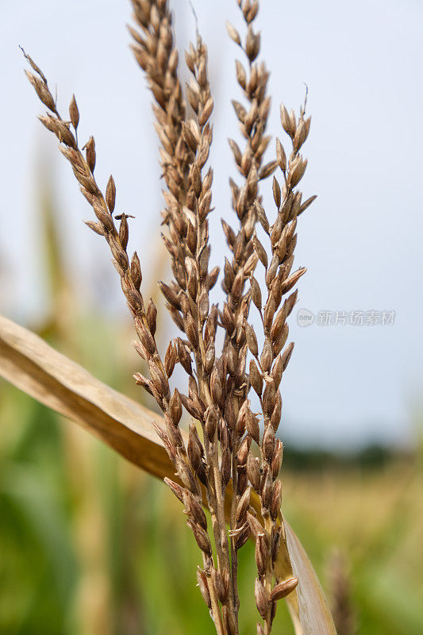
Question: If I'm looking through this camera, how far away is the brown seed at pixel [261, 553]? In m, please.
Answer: Around 0.215 metres

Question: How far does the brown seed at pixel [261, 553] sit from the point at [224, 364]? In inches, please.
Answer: Around 1.8 inches

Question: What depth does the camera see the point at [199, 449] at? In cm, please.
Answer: Around 22.3 centimetres

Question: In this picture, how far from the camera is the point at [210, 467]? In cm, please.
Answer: Around 22.2 centimetres

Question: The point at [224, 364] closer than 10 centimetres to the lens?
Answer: Nope

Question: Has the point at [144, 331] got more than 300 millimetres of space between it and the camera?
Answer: Nope

